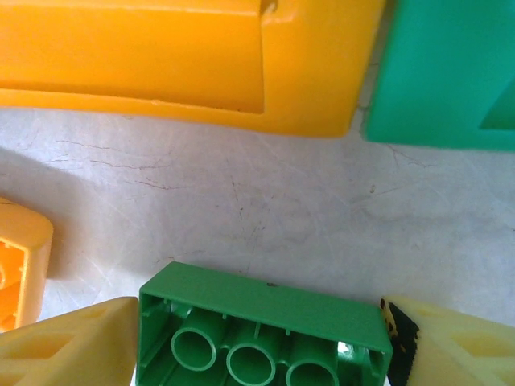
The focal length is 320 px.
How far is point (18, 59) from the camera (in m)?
0.060
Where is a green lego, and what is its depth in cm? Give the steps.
Location: (219, 329)
Edge pixels: (140, 324), (383, 324)
Size in pixels = 383 - 140 = 243 px
True size: about 6.5 cm
Depth = focal length * true size / size in pixels = 320 * 6.5 / 243 = 8.6 cm
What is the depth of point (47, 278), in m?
0.119
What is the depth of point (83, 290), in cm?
11.7
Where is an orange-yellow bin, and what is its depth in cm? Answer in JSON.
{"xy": [269, 66], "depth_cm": 4.7}
